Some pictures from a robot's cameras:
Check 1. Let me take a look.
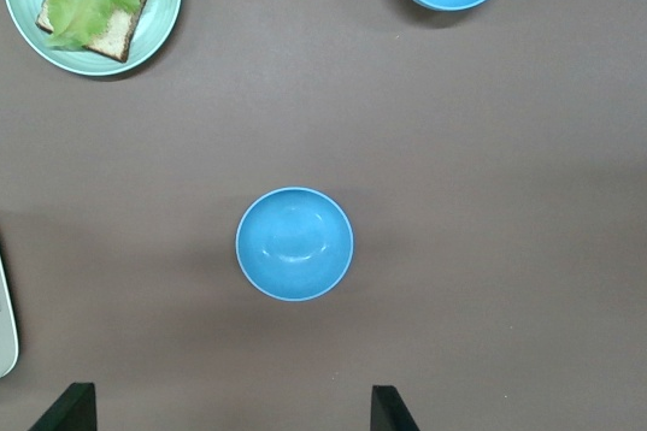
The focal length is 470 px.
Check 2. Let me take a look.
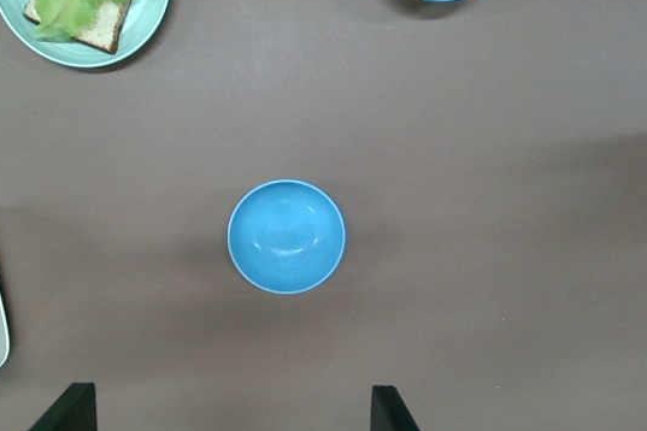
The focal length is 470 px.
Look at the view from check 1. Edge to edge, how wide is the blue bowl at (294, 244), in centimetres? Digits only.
13.7
